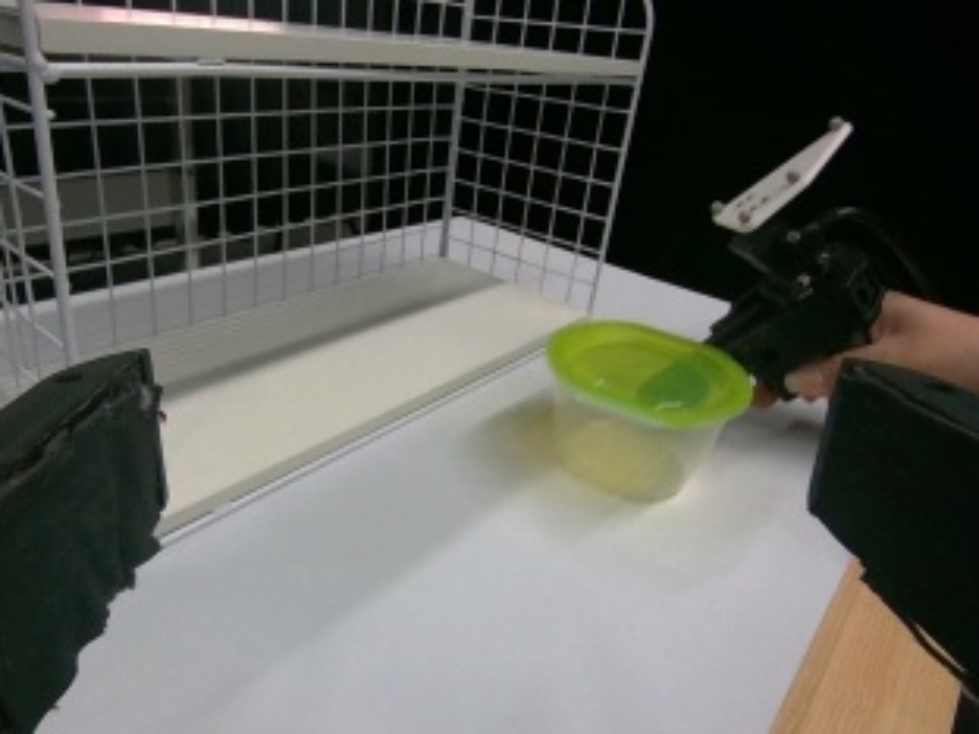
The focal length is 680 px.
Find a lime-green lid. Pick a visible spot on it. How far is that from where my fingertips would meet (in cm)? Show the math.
Where the fingertips would meet: pixel (481, 403), depth ≈ 11.4 cm
Lime-green lid: pixel (638, 368), depth ≈ 40.7 cm
Forward = object depth − fingertip depth = 40.7 − 11.4 = 29.3 cm
Right of the fingertips ≈ 11.8 cm
Down from the fingertips ≈ -0.1 cm
Total distance = √(forward² + right² + down²) = √(29.3² + 11.8² + (-0.1)²) = 31.6 cm
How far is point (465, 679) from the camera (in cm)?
24.7
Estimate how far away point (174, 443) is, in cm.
33.2
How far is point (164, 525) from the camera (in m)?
0.288
